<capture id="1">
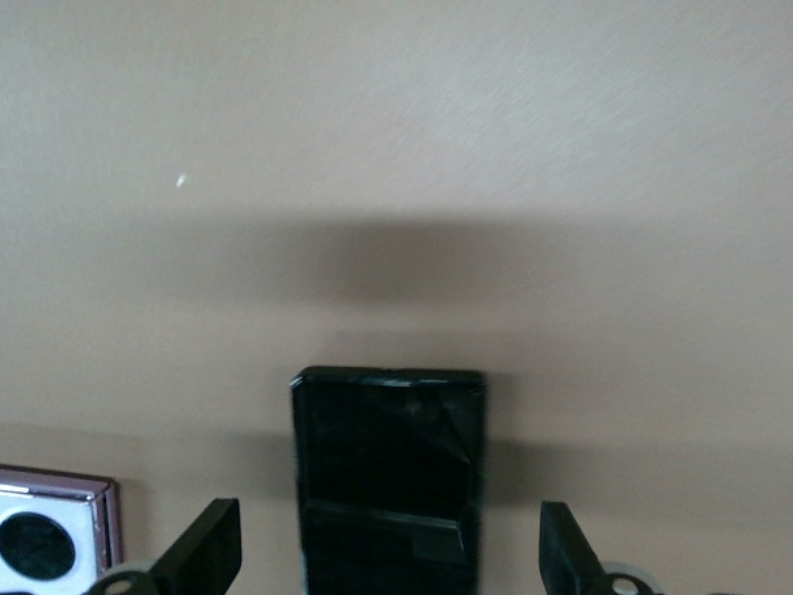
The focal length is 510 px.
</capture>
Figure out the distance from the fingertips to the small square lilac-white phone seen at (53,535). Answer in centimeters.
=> 14.3
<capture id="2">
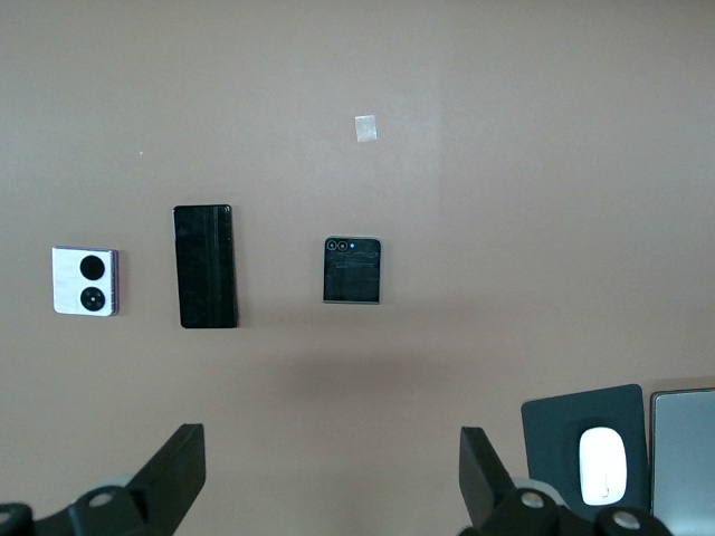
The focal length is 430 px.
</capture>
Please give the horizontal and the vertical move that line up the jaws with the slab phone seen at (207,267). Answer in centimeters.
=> 18.5 to the left and 3.5 up
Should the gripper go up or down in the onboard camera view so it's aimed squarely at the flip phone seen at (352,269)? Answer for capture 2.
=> up
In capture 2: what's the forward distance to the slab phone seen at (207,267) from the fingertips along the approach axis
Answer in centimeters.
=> 38.7
